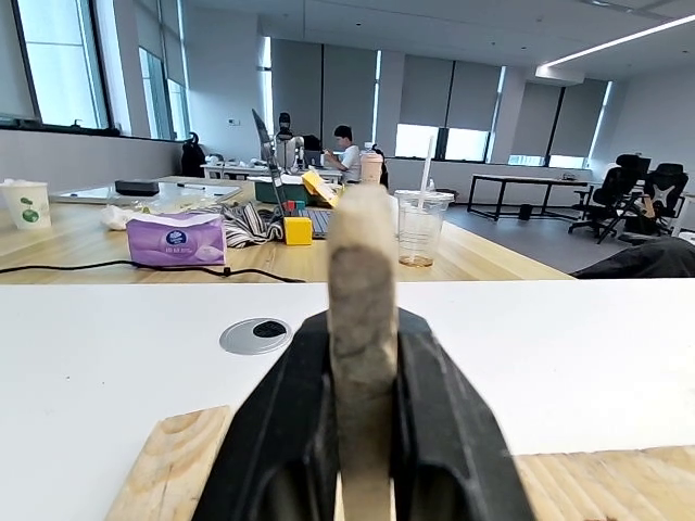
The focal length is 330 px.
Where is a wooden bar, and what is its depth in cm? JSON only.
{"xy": [364, 282], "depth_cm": 5.7}
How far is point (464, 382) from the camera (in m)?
0.06
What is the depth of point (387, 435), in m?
0.07
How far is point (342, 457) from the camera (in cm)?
7.2
